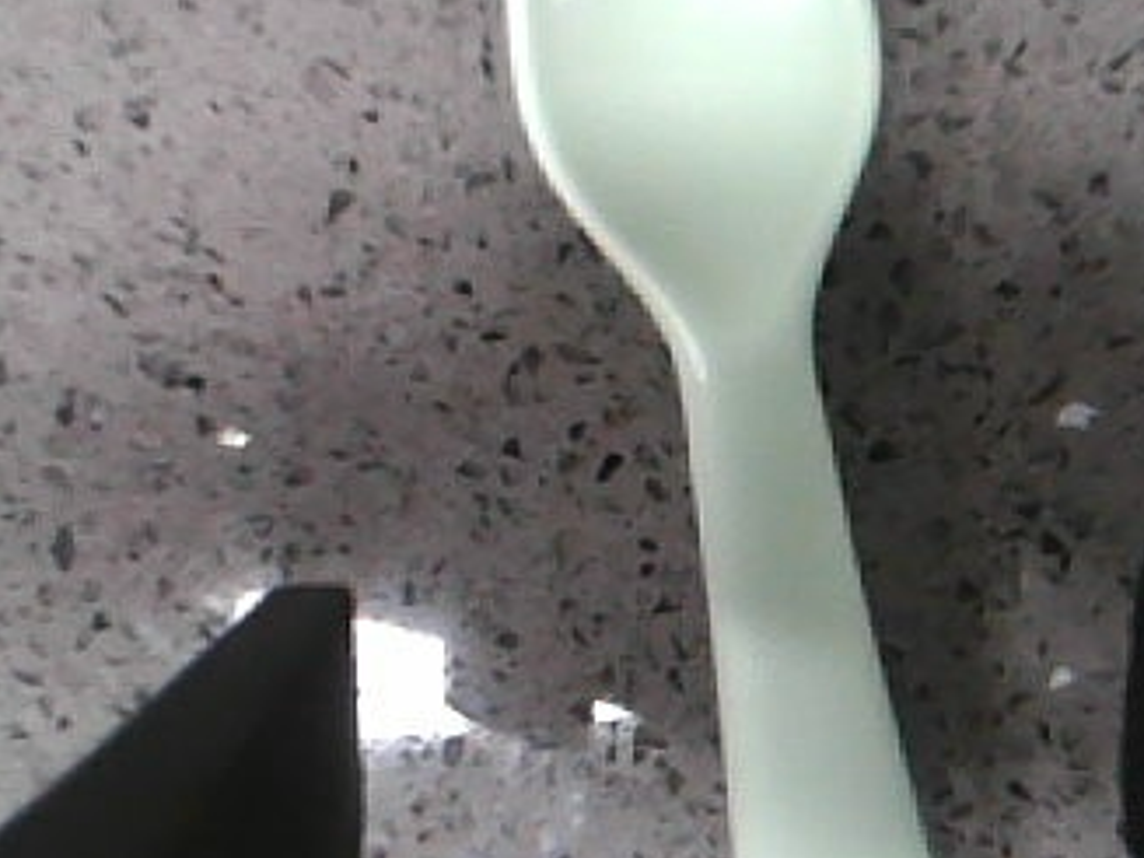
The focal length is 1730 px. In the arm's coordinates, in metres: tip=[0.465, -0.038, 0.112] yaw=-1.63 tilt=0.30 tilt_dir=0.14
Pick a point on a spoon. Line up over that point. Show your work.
Spoon: at (697, 1)
Going straight down, the gripper lands at: (754, 543)
Offset right in the picture ≈ -0.006 m
Offset up in the picture ≈ 0.049 m
Picture right, in the arm's axes = (cos(yaw), sin(yaw)) = (cos(-1.63), sin(-1.63)) = (-0.059, -0.998)
Picture up, in the arm's axes = (-sin(yaw), cos(yaw)) = (0.998, -0.059)
Move = offset right × picture right + offset up × picture up = -0.006 × (-0.059, -0.998) + 0.049 × (0.998, -0.059) = (0.049, 0.003) m
New position = tip + move = (0.465, -0.038) + (0.049, 0.003) = (0.514, -0.035) m
Length of the move = √(0.049² + 0.003²) = 0.049 m
Lined up already (within 0.02 m)? 0.049 ≥ 0.02, so no
